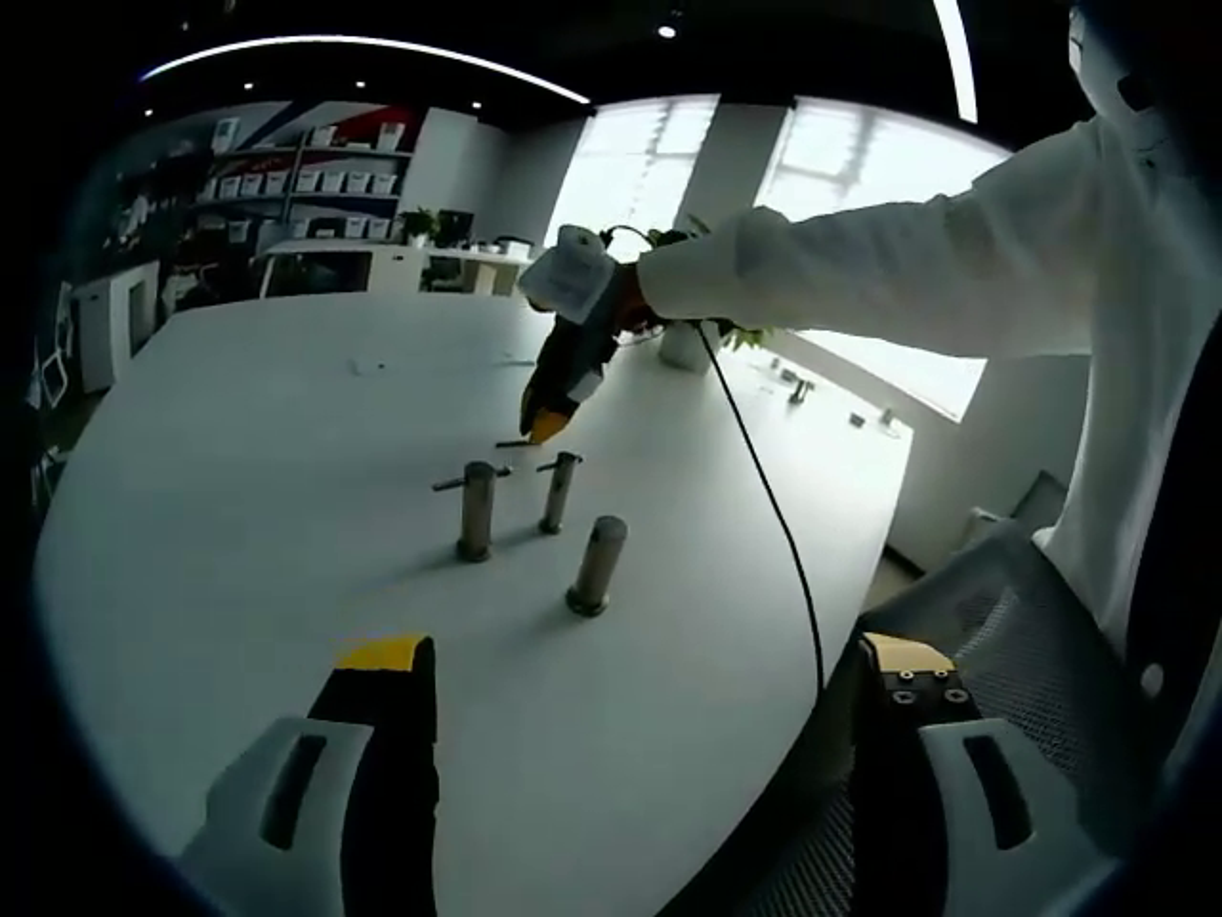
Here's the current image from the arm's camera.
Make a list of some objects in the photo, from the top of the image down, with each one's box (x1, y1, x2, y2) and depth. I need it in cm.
1. white storage bin: [372, 174, 397, 195], 319.9 cm
2. green potted plant: [397, 208, 439, 248], 244.8 cm
3. green potted plant: [600, 214, 771, 374], 88.3 cm
4. metal cylinder: [538, 451, 580, 535], 26.9 cm
5. metal cylinder: [456, 462, 496, 562], 21.9 cm
6. metal cylinder: [567, 516, 628, 617], 23.5 cm

